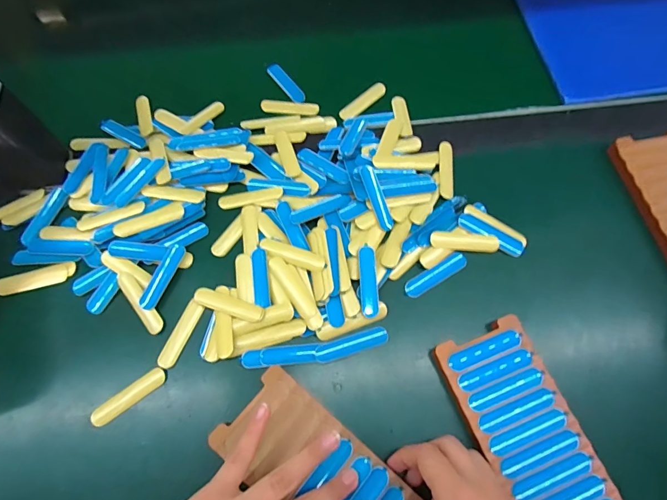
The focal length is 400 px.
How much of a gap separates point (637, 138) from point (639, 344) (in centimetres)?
19.9

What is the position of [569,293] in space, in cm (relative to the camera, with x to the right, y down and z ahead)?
(20.6, 3.8, 34.6)

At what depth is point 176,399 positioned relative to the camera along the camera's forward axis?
319mm

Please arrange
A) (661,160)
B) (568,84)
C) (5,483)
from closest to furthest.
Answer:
(5,483) → (661,160) → (568,84)

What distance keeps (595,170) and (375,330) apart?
26.3 cm

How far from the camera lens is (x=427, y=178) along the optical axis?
1.245 ft

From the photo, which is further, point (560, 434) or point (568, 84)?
point (568, 84)

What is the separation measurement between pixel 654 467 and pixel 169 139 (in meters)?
0.52

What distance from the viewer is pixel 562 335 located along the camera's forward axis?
13.31 inches

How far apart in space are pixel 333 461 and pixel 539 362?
6.94 inches

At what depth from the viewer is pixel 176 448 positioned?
0.30m

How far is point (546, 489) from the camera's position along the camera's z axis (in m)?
0.28

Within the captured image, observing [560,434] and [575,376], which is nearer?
[560,434]

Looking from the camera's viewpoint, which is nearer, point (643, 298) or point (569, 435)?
point (569, 435)

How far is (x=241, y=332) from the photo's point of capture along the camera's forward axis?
1.095 feet

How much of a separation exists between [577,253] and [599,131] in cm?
13.9

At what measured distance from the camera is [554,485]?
0.28 meters

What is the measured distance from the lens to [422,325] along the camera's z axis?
0.34m

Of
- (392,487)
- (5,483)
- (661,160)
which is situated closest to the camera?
(392,487)

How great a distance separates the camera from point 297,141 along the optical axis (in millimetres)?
409

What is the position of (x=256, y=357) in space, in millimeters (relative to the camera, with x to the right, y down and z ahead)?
(-64, 89, 331)

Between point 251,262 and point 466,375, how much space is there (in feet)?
0.67

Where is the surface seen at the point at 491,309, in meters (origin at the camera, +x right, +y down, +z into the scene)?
(0.137, 0.051, 0.345)
